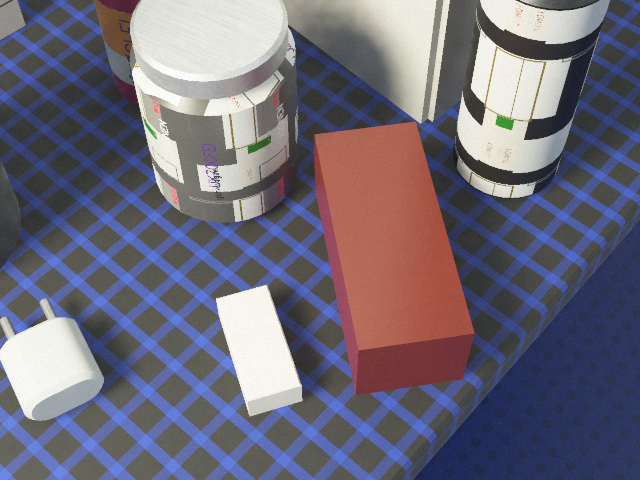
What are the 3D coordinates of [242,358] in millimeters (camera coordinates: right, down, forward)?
(-33, 51, 440)

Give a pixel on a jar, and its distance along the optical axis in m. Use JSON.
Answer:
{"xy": [218, 103], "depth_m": 0.426}

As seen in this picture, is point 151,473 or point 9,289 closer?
point 151,473

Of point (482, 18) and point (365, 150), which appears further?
point (365, 150)

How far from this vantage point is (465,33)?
49.7cm

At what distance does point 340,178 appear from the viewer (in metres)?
0.46

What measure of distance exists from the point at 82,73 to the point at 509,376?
2.784ft

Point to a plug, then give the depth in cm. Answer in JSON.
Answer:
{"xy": [49, 366], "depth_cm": 43.0}

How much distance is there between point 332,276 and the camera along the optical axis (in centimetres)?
48.1

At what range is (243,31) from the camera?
426 mm

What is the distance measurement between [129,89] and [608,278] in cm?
96.0

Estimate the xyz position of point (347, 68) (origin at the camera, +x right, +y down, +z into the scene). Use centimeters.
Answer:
(1.5, -9.3, 55.6)

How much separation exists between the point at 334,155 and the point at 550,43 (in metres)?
0.11

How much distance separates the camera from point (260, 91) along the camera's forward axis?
430 millimetres

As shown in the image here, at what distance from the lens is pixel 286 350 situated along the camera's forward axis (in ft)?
1.45

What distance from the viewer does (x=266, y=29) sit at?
0.43 m

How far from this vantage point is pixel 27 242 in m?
0.49

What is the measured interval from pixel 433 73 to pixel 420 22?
34mm

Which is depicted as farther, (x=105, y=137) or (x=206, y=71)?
(x=105, y=137)
